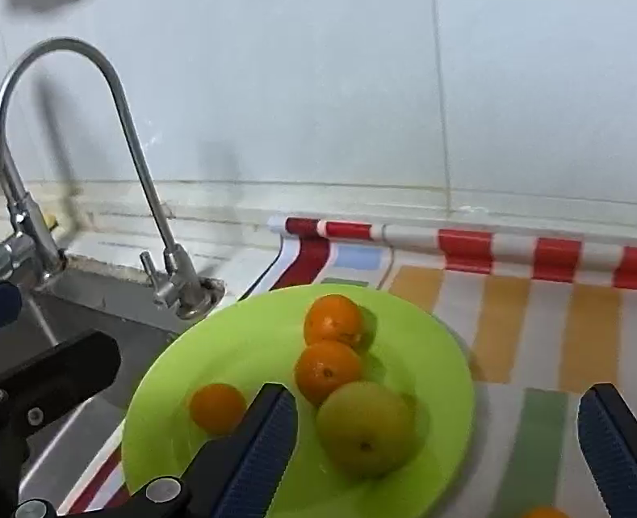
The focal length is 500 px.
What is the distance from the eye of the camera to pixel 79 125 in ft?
1.808

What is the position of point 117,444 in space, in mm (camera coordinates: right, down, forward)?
(-148, 127, 315)

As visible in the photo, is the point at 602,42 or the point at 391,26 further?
the point at 391,26

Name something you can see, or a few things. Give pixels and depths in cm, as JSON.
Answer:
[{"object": "yellow-green apple", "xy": [365, 429], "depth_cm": 23.3}, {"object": "green plate", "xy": [172, 427], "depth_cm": 30.2}]

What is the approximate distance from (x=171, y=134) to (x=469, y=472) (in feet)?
1.353

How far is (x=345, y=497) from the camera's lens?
0.241 metres

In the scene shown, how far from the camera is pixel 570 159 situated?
31.6 cm

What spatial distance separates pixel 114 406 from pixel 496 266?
1.079 ft

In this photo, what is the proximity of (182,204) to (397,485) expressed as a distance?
14.87 inches

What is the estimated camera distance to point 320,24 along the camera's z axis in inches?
13.67

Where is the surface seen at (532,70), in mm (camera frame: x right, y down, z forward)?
(138, -128, 294)

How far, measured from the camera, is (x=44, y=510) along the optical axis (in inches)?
2.91

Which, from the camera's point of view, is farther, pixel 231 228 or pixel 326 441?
pixel 231 228

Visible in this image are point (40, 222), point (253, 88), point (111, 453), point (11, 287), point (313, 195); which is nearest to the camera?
point (11, 287)

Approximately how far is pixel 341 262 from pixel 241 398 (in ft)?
0.577

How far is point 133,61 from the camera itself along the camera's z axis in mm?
453

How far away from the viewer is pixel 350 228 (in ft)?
1.337

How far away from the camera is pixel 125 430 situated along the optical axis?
29.5 cm
